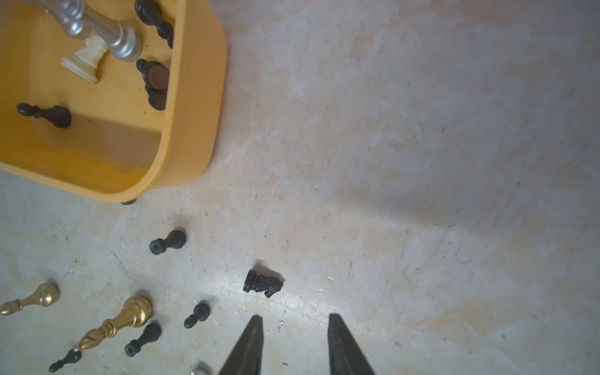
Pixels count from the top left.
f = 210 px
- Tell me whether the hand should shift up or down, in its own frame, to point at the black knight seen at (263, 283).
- down
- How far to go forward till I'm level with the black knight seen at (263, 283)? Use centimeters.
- 6.5 centimeters
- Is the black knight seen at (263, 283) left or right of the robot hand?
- left
